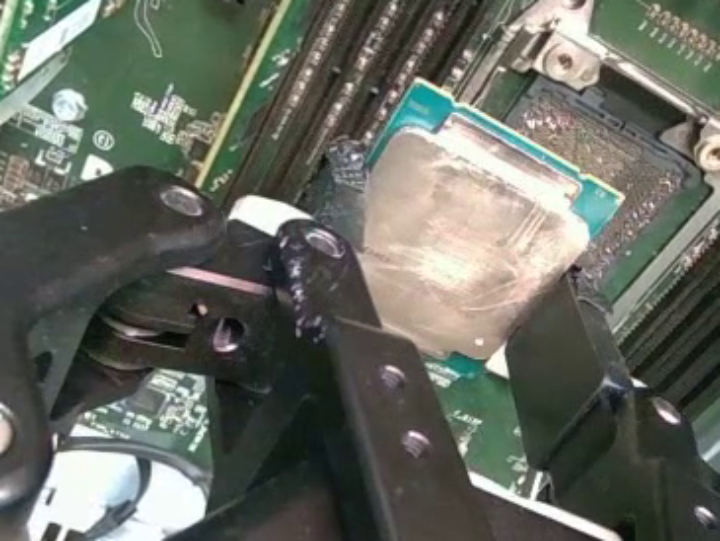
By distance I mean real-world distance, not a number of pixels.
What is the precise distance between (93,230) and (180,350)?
0.022 m

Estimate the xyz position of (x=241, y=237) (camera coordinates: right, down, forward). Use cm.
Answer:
(-1.7, -0.5, 11.6)

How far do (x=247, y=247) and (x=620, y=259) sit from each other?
13.1 cm

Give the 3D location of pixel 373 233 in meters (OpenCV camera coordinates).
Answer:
(0.003, -0.007, 0.144)

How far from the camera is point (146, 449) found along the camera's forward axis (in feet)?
0.837

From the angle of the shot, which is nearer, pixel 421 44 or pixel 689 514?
pixel 689 514

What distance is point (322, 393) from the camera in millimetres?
85

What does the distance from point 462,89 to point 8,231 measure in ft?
0.420

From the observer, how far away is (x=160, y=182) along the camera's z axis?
4.23 inches

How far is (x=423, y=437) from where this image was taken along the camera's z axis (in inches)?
3.12

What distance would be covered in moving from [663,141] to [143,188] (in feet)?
0.451

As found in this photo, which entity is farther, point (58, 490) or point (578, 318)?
point (58, 490)

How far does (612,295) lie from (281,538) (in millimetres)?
170

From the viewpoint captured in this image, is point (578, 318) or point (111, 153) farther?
point (111, 153)

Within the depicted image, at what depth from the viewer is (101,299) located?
0.089 m

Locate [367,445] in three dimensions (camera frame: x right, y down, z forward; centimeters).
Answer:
(0.1, 1.7, 7.5)

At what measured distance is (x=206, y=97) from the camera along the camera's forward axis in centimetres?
19.6

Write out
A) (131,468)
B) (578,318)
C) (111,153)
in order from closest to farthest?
(578,318)
(111,153)
(131,468)

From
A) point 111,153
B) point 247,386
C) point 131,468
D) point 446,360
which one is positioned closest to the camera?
point 247,386

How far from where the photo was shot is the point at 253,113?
0.576 feet

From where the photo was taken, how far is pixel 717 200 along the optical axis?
0.657ft

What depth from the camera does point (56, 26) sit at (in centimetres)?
13.7

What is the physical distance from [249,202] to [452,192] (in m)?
0.037
